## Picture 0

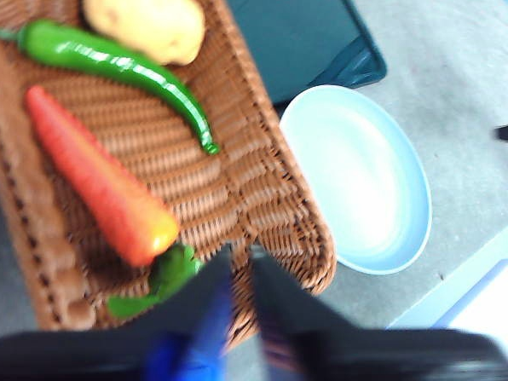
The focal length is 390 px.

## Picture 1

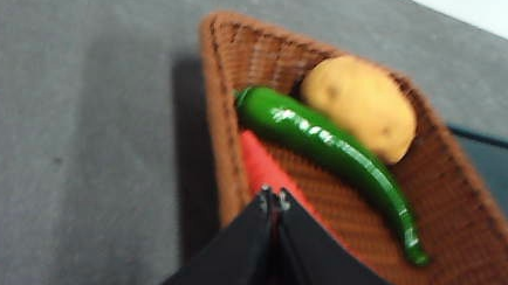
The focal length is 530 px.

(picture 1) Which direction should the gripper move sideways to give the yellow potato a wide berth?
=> left
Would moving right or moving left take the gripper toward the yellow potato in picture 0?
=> left
